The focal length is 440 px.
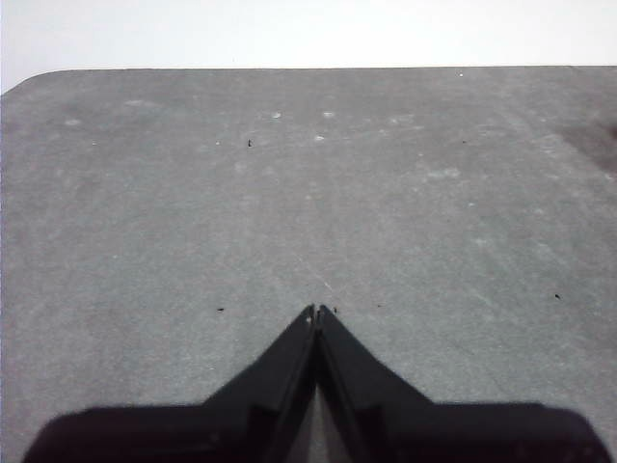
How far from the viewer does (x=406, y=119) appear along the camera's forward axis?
527 mm

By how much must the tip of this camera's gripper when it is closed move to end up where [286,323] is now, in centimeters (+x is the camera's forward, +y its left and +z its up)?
(13.2, 1.7, -2.9)

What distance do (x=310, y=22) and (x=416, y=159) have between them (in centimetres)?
33.7

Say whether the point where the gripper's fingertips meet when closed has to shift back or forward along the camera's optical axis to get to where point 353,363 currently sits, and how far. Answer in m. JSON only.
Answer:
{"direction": "back", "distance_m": 0.038}

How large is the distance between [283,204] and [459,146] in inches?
8.51

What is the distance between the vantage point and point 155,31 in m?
0.651

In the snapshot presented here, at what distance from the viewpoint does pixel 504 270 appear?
1.007 feet

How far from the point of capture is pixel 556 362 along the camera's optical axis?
9.66 inches

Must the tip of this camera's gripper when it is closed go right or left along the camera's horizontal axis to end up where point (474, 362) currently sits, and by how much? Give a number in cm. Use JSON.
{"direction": "right", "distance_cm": 8.9}

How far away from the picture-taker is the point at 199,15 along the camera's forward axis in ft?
2.106

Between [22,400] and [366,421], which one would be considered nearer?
[366,421]

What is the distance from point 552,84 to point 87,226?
24.83 inches

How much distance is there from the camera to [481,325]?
0.266 meters

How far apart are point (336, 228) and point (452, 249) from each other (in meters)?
0.089

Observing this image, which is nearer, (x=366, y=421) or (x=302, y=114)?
(x=366, y=421)

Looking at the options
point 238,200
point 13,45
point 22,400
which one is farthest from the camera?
point 13,45

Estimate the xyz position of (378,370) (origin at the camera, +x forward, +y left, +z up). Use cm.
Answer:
(9.1, -1.3, -2.9)

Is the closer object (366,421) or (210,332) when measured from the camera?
(366,421)

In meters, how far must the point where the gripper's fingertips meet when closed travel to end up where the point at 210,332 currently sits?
0.144

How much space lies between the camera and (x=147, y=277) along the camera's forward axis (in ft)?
0.972

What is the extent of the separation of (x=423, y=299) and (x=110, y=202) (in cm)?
26.8

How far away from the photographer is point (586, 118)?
534 millimetres

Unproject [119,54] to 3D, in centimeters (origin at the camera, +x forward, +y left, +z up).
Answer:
(66.7, 29.8, 26.9)

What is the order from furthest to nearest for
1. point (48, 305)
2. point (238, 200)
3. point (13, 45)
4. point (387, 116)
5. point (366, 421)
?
point (13, 45) > point (387, 116) > point (238, 200) > point (48, 305) > point (366, 421)

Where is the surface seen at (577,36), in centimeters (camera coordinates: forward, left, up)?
(68.2, -40.8, 30.5)

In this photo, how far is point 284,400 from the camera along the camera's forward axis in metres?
0.081

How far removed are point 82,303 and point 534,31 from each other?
719 mm
